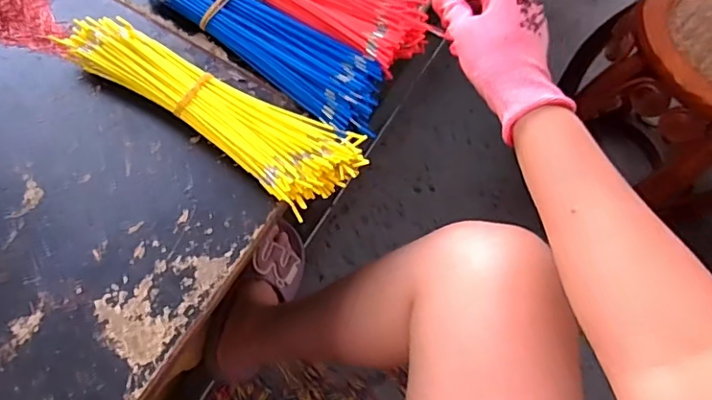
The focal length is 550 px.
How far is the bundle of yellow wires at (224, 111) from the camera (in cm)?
45.5
